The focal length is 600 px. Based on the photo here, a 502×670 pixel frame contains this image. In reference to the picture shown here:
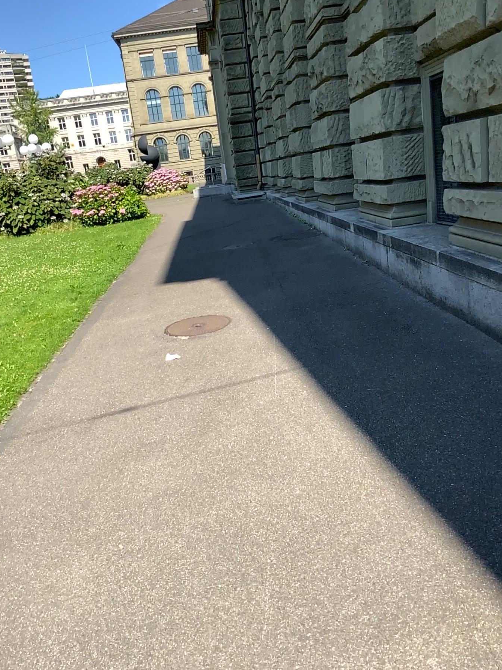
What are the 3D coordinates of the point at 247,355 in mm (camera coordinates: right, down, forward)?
(-23, 159, 4629)

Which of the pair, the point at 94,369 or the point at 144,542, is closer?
the point at 144,542

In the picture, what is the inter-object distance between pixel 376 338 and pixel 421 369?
0.72 metres

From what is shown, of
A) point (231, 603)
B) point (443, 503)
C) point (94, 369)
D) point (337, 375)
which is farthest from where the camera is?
point (94, 369)

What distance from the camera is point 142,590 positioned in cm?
227

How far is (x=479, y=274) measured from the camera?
4.45 meters

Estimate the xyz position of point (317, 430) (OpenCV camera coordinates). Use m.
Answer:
(0.37, 0.53, 3.31)

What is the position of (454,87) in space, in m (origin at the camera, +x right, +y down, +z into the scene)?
(1.55, -1.88, 4.49)

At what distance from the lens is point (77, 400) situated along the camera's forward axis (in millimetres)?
4242

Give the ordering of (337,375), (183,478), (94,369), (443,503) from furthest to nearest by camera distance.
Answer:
1. (94,369)
2. (337,375)
3. (183,478)
4. (443,503)

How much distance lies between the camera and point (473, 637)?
1838 millimetres

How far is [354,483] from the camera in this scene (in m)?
2.74

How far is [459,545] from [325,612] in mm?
576

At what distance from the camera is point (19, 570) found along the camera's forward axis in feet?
8.13

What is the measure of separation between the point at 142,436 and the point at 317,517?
1376mm

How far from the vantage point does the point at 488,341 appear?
4158 mm

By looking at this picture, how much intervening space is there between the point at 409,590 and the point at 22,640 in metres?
1.36

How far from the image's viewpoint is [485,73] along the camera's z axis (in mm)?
4027

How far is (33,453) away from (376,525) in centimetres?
209

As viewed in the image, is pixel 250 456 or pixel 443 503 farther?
pixel 250 456

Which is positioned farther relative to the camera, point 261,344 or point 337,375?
point 261,344

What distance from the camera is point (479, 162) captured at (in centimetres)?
434

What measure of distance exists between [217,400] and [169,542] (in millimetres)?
1464
